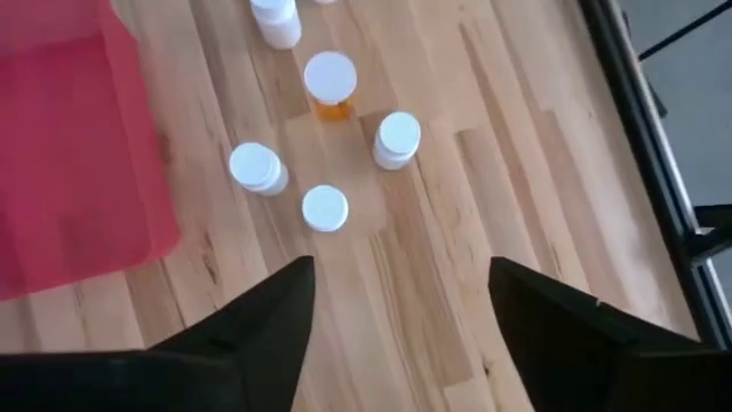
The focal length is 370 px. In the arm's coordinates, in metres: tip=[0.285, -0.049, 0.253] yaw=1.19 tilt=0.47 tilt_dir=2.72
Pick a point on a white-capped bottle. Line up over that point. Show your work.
White-capped bottle: at (400, 131)
Going straight down, the gripper lands at: (378, 254)
Offset right in the picture ~ 0.016 m
Offset up in the picture ~ 0.105 m
Picture right, in the arm's axes = (cos(yaw), sin(yaw)) = (cos(1.19), sin(1.19)) = (0.372, 0.928)
Picture up, in the arm's axes = (-sin(yaw), cos(yaw)) = (-0.928, 0.372)
Move = offset right * picture right + offset up * picture up = 0.016 * (0.372, 0.928) + 0.105 * (-0.928, 0.372) = (-0.091, 0.054) m
Goal = tip + move = (0.285, -0.049) + (-0.091, 0.054) = (0.194, 0.005) m
Length of the move = sqrt((-0.091)**2 + 0.054**2) = 0.106 m
Lined up before the move (within 0.02 m)? 0.106 >= 0.02, so no
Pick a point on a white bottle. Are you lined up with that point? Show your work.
White bottle: at (280, 29)
Going straight down, the gripper lands at: (378, 254)
Offset right in the picture ~ -0.094 m
Offset up in the picture ~ 0.210 m
Picture right, in the arm's axes = (cos(yaw), sin(yaw)) = (cos(1.19), sin(1.19)) = (0.372, 0.928)
Picture up, in the arm's axes = (-sin(yaw), cos(yaw)) = (-0.928, 0.372)
Move = offset right * picture right + offset up * picture up = -0.094 * (0.372, 0.928) + 0.210 * (-0.928, 0.372) = (-0.230, -0.009) m
Goal = tip + move = (0.285, -0.049) + (-0.230, -0.009) = (0.055, -0.058) m
Length of the move = sqrt((-0.230)**2 + (-0.009)**2) = 0.230 m
Lined up (within 0.02 m)? 0.230 >= 0.02, so no
